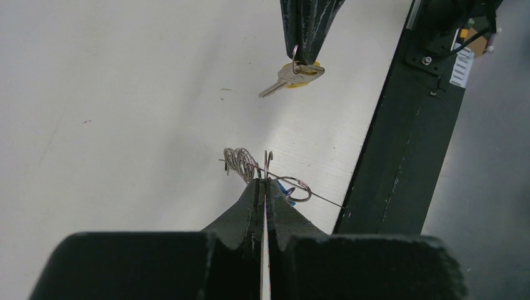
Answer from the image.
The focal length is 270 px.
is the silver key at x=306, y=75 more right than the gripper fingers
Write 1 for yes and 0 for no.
1

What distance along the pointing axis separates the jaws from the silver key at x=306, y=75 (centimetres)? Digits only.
5.0

